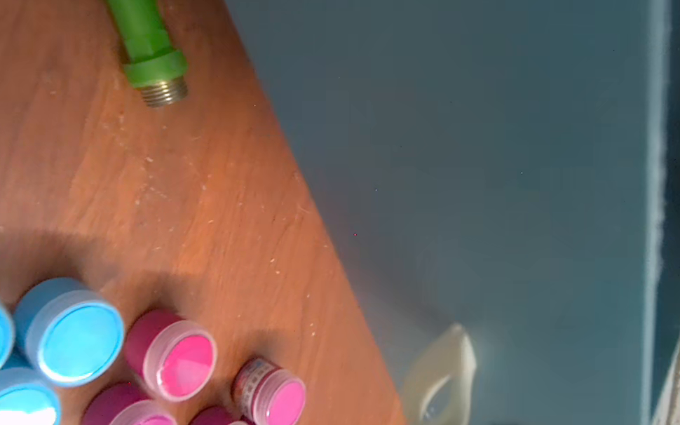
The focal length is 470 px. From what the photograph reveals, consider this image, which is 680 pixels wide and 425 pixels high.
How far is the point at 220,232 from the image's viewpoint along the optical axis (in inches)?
10.86

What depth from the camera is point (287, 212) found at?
1.027 feet

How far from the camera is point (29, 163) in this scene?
0.640 feet

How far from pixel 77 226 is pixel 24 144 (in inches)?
1.60

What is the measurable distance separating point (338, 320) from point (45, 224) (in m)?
0.225

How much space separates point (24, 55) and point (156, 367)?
141 millimetres

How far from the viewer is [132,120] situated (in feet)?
0.732

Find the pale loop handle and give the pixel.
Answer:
[441,397]

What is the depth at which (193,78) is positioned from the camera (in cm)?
24.2

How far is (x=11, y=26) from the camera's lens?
180 millimetres

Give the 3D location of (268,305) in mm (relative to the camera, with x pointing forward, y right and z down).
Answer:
(317, -47, 57)

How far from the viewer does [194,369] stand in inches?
9.54

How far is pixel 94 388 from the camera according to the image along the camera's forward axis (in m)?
0.237

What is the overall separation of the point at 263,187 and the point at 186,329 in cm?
9.3

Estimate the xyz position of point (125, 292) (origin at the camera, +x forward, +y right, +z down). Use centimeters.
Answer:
(23.8, -10.7, 3.6)
